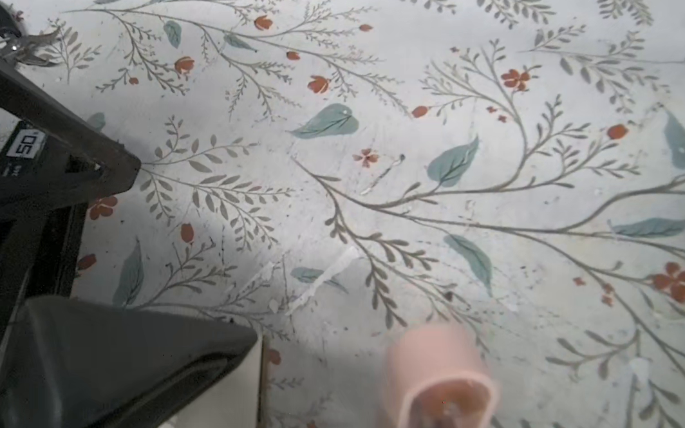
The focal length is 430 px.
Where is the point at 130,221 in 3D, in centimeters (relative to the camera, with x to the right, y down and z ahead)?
(-10.1, 0.3, 19.0)

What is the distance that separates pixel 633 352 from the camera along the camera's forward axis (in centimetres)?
19.8

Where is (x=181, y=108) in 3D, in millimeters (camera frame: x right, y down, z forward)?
(-88, -54, 224)

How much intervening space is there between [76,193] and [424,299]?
14.6 centimetres

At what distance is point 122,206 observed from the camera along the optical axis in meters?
0.19

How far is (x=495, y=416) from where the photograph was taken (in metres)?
0.18

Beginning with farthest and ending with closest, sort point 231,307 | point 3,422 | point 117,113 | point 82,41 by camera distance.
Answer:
point 82,41 → point 117,113 → point 231,307 → point 3,422

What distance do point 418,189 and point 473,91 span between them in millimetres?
64

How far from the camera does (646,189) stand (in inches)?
9.16

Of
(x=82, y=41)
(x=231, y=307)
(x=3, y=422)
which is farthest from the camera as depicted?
(x=82, y=41)

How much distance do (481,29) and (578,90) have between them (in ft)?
0.18

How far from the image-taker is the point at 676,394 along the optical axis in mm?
193

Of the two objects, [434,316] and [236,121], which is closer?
[434,316]

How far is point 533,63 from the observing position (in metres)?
0.26

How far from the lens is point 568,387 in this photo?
18.8 cm

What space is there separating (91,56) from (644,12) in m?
0.30

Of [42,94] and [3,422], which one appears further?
[42,94]

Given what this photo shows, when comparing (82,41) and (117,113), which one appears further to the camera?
(82,41)

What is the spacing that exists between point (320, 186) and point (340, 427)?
0.10 metres

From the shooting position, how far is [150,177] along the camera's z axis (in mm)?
203

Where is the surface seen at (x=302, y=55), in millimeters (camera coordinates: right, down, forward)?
(-24, -83, 250)

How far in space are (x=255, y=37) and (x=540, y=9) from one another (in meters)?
0.15

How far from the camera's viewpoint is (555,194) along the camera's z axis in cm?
22.7
